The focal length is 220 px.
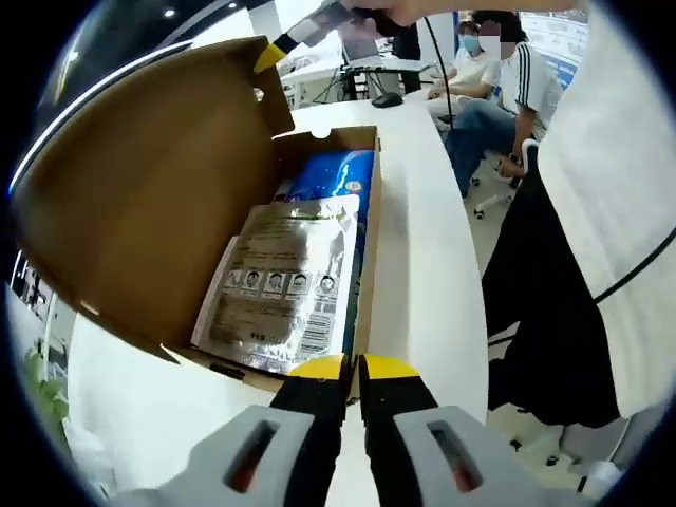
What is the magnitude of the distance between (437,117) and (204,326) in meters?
1.922

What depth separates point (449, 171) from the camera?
319mm

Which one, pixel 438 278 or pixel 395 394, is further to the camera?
pixel 438 278

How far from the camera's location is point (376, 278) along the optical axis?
236 millimetres

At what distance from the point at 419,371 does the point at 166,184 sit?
0.271 meters

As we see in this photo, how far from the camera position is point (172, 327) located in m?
0.136

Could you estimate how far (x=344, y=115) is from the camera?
0.514 metres

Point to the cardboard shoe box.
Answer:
(370, 232)

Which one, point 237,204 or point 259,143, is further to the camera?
point 259,143

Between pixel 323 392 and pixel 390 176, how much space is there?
0.317m

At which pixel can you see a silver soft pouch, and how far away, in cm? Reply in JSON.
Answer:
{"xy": [280, 286], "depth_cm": 17.2}

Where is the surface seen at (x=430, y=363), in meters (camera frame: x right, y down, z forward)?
(0.072, 0.095, 0.178)

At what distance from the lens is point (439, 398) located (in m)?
0.158

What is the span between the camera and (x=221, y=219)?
0.656ft

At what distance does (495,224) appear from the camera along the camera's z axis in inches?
47.11

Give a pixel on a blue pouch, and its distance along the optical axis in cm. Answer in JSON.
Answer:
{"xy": [327, 174], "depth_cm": 24.7}

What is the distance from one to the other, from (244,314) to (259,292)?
22mm

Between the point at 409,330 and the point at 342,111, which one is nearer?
the point at 409,330

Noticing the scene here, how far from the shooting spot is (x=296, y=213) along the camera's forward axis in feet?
0.697

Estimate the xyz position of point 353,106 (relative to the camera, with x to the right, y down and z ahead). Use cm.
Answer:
(0.9, -46.1, 56.1)
